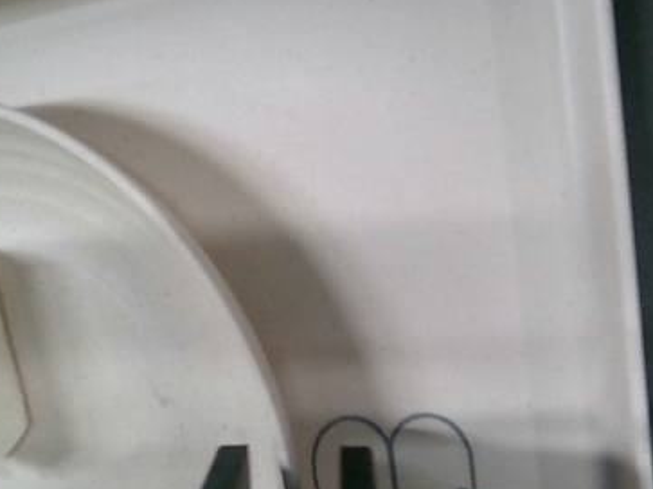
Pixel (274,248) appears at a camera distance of 7 inches.
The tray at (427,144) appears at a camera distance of 6 inches.
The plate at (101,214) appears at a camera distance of 7 inches.
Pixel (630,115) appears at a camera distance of 6 inches.
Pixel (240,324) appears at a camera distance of 7 inches.
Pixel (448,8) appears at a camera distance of 6 inches.
